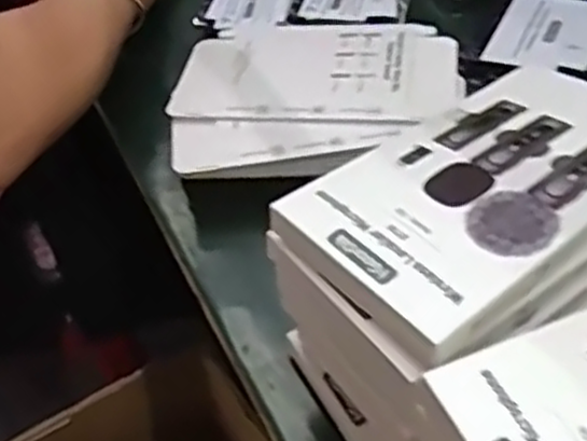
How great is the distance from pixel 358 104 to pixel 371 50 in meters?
0.06

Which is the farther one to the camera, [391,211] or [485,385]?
[391,211]

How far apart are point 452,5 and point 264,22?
0.514 feet

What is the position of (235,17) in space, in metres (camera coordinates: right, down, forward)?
(-0.049, -0.171, 0.682)

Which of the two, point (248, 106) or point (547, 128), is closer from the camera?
point (547, 128)

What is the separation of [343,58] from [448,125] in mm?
212

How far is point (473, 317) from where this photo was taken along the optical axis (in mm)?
305

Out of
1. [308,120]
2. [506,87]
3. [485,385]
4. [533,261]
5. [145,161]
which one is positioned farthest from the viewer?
[145,161]

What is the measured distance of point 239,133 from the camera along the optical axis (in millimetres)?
546

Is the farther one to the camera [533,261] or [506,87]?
[506,87]

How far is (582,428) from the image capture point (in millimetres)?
275

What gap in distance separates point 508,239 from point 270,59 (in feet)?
1.04

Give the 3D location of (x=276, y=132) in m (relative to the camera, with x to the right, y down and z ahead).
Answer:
(-0.012, -0.059, 0.543)

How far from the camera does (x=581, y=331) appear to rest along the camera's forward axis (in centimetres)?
30.3

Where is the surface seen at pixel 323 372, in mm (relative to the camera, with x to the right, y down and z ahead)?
(16, 82, 436)

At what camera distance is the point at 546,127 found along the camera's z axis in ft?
1.22

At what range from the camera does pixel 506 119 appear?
1.262ft

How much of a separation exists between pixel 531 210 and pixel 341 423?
160mm

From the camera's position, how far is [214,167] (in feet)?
1.71

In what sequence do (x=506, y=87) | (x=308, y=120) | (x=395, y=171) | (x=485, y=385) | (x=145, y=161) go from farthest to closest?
(x=145, y=161)
(x=308, y=120)
(x=506, y=87)
(x=395, y=171)
(x=485, y=385)

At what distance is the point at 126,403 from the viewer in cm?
90.7

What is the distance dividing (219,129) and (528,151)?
0.801 ft

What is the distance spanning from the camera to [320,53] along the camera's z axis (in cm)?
59.3
